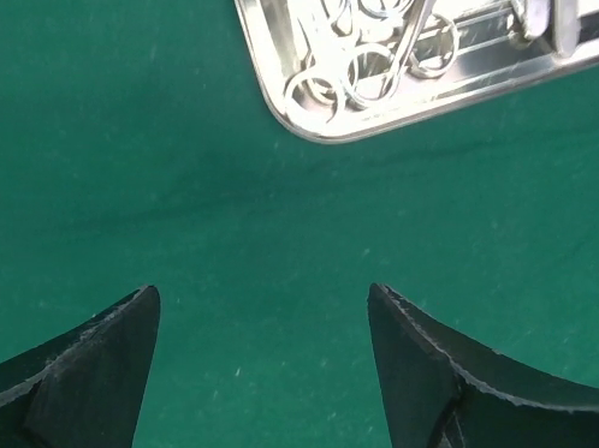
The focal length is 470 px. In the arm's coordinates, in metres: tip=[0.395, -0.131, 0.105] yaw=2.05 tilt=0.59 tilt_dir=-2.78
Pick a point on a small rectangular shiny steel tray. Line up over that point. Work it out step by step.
Small rectangular shiny steel tray: pixel (383, 25)
Spot straight below the gripper: (258, 218)
Gap right in the picture ≈ 0.057 m
Gap up in the picture ≈ 0.090 m
Picture right, in the arm's axes = (cos(yaw), sin(yaw)) = (cos(2.05), sin(2.05)) = (-0.461, 0.887)
Picture up, in the arm's axes = (-sin(yaw), cos(yaw)) = (-0.887, -0.461)
Move = gap right × picture right + gap up × picture up = 0.057 × (-0.461, 0.887) + 0.090 × (-0.887, -0.461) = (-0.106, 0.009) m
Target = tip + move = (0.395, -0.131) + (-0.106, 0.009) = (0.289, -0.122) m
Length of the move = √((-0.106)² + 0.009²) = 0.106 m
Lined up already (within 0.02 m)? 0.106 ≥ 0.02, so no
